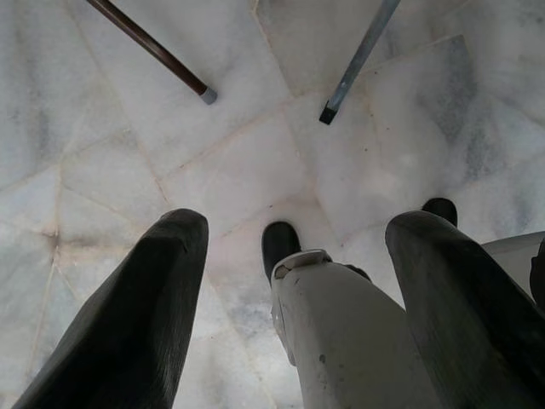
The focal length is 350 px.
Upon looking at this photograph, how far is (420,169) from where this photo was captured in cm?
65.0

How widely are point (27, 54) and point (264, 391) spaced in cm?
75.5

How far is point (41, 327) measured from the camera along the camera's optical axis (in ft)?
2.136

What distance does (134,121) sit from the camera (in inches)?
24.54

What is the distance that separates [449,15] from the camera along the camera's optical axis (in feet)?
2.060

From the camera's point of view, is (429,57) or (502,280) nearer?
(502,280)

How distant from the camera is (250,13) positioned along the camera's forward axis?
61.1 centimetres

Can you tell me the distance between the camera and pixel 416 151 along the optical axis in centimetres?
64.7

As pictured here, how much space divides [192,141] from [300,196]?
0.726ft

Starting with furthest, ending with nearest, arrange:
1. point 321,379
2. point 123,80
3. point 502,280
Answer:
point 123,80 > point 321,379 > point 502,280

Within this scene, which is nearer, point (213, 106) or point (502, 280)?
point (502, 280)

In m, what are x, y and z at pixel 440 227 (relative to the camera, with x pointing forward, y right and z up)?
(0.086, 0.041, -0.006)

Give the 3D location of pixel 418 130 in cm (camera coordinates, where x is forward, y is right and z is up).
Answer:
(64.4, 26.6, 13.5)

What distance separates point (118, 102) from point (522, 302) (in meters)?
0.676

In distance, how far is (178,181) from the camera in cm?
63.5

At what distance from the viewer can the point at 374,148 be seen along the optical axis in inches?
25.29

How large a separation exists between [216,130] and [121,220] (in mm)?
242

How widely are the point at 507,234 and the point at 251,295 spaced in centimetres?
50.8

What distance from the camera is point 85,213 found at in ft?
2.088

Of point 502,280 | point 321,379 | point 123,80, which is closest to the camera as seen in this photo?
point 502,280

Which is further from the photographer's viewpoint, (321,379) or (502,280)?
(321,379)

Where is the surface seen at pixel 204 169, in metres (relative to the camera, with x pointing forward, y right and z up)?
(0.634, -0.130, 0.063)

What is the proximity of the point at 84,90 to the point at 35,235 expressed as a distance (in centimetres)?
28.2
